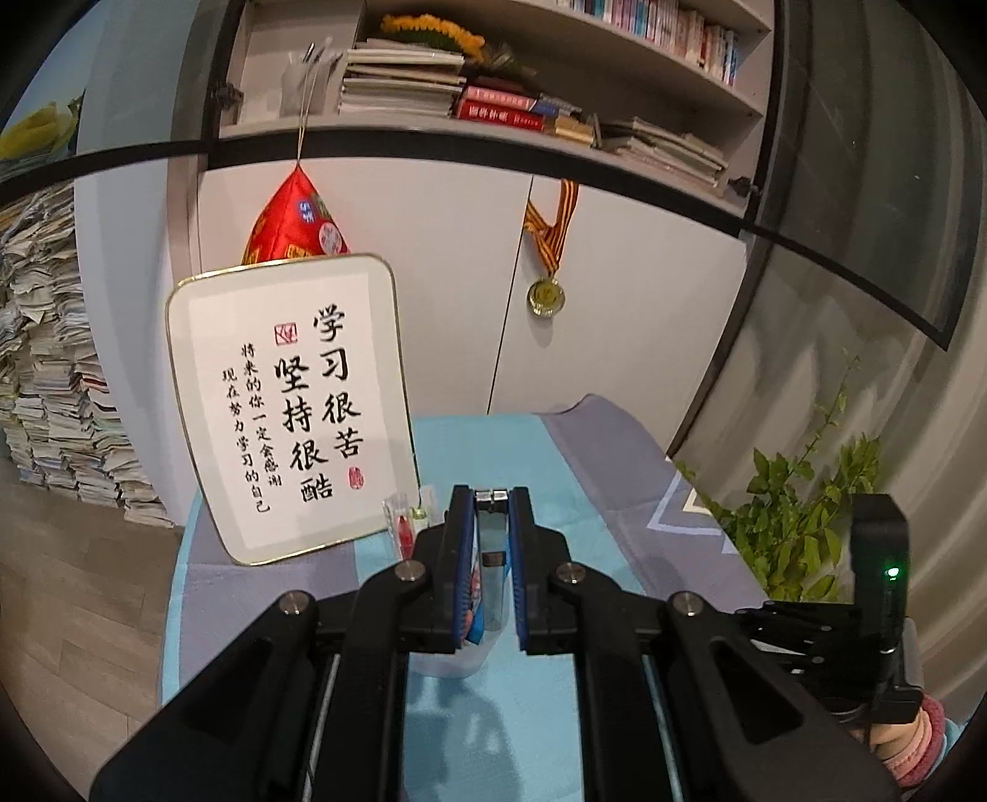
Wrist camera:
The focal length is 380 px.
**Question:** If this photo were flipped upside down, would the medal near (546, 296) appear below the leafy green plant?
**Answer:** yes

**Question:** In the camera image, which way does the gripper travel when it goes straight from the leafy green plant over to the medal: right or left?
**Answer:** left

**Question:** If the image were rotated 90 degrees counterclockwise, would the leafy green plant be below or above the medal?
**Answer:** above

